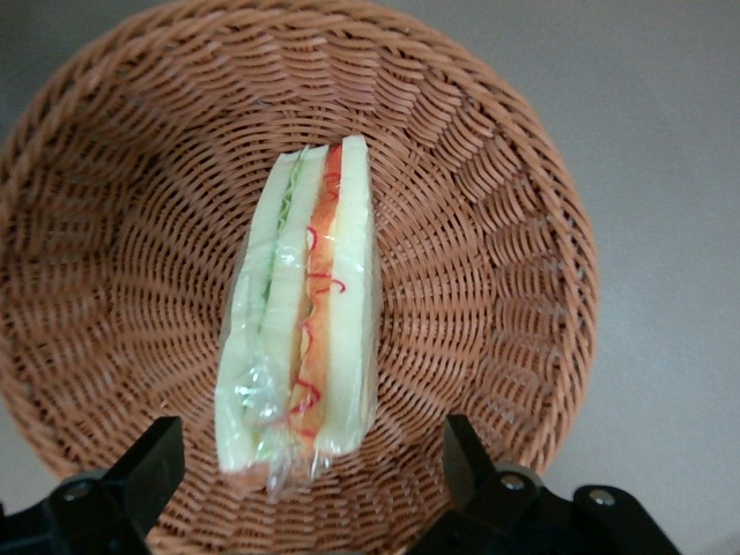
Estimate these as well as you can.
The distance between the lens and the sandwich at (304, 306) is 16 centimetres.
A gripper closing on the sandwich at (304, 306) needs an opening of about 5 centimetres.
